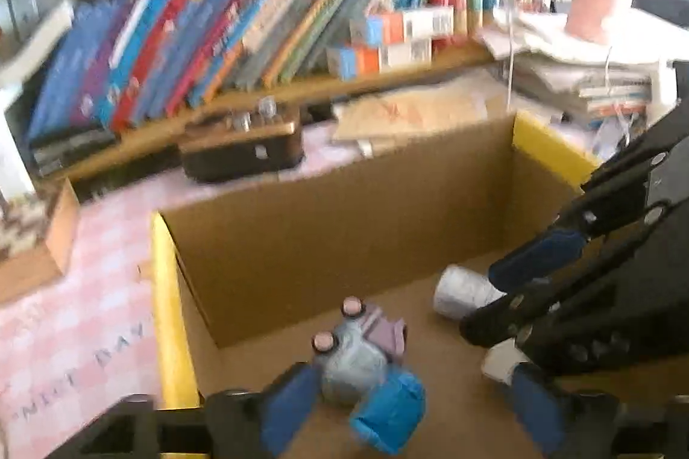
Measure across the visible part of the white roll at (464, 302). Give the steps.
Physical span ≈ 3.5 cm
Edge pixels: (456, 321), (477, 272)
Span in pixels = sqrt((477 - 456)^2 + (321 - 272)^2) = 53 px
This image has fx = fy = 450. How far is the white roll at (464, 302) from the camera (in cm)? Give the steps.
Distance from the camera = focal length * physical span / span in pixels = 450 * 3.5 / 53 = 29.7 cm
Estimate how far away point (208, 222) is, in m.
0.228
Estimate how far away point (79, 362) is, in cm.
27.9
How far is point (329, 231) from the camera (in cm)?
27.1
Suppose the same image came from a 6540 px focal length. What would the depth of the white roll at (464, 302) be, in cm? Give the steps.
Distance from the camera = focal length * physical span / span in pixels = 6540 * 3.5 / 53 = 431.9 cm
